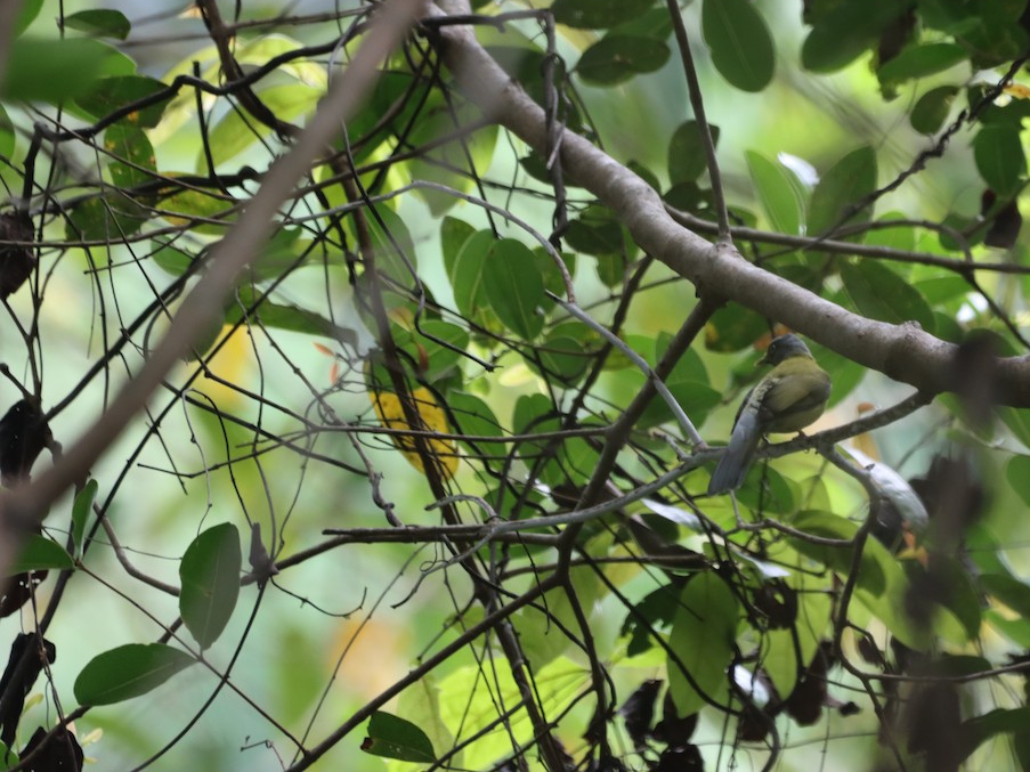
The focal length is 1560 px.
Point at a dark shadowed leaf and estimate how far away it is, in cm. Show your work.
Location: (211, 582)
Endpoints: (200, 647), (220, 525)
Apparent size = √((220 − 200)² + (647 − 525)²) = 124 px
Physical size ≈ 8.4 cm
Distance = focal length × physical size ÷ apparent size = 1560 × 8.4 ÷ 124 = 105.7 cm
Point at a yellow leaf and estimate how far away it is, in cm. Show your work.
Location: (426, 428)
Endpoints: (381, 392), (456, 468)
Apparent size = √((456 − 381)² + (468 − 392)²) = 107 px
Physical size ≈ 9.5 cm
Distance = focal length × physical size ÷ apparent size = 1560 × 9.5 ÷ 107 = 138.5 cm
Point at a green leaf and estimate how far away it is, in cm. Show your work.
Location: (700, 643)
Endpoints: (689, 715), (711, 573)
Apparent size = √((711 − 689)² + (715 − 573)²) = 144 px
Physical size ≈ 11.9 cm
Distance = focal length × physical size ÷ apparent size = 1560 × 11.9 ÷ 144 = 128.9 cm
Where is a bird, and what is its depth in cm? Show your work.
Location: (773, 407)
Endpoints: (712, 495), (810, 352)
Apparent size = √((810 − 712)² + (495 − 352)²) = 173 px
Physical size ≈ 12.9 cm
Distance = focal length × physical size ÷ apparent size = 1560 × 12.9 ÷ 173 = 116.3 cm
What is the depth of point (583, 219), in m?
1.407
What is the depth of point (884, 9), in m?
1.499
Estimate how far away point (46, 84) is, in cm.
55.6
